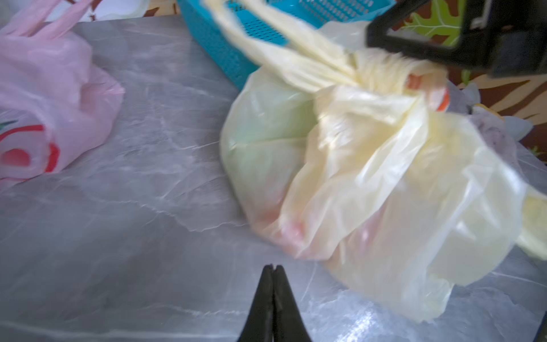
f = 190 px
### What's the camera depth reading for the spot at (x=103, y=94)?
About 25.9cm.

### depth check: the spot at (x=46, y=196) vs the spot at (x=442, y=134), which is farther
I'd go with the spot at (x=46, y=196).

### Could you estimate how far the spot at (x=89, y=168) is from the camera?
About 22.6cm from the camera.

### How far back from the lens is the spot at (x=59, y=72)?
Close to 18.2cm.

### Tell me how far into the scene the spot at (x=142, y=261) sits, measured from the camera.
19.6cm.

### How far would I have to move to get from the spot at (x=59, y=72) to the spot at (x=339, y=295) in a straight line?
About 35.7cm apart.

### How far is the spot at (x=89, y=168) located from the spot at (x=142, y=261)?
I'd say 12.5cm.

